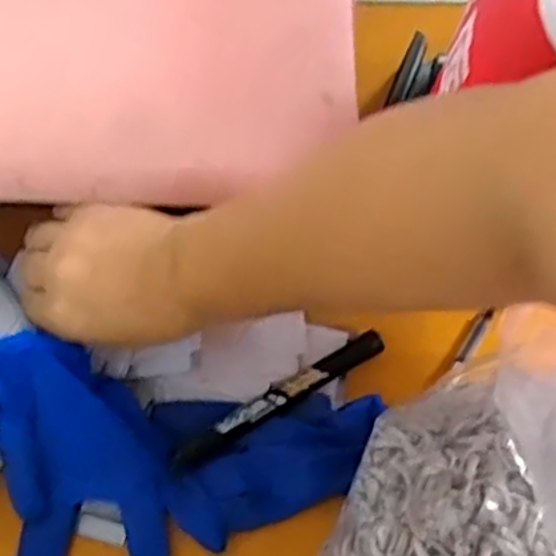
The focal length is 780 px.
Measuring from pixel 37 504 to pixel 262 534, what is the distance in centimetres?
12.9

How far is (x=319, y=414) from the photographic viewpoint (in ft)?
1.461

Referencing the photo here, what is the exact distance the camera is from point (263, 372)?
1.549 ft

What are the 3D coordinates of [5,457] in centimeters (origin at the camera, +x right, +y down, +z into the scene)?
(-15.2, 10.0, 42.1)

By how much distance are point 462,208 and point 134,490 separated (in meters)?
0.260

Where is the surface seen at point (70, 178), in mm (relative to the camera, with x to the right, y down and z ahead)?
(-108, -49, 421)

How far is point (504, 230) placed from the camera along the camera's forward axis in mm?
252

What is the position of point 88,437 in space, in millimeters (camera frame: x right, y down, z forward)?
(-106, 89, 423)

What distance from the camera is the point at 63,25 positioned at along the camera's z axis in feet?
1.524

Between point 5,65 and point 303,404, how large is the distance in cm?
25.1

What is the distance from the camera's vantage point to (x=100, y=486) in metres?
0.426

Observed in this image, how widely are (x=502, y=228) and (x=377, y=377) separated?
23.6cm

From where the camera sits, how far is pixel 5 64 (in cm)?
45.6

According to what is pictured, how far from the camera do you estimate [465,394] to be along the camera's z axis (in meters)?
0.367

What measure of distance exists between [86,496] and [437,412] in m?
0.204

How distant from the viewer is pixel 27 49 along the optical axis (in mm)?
459

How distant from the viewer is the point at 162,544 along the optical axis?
0.423m
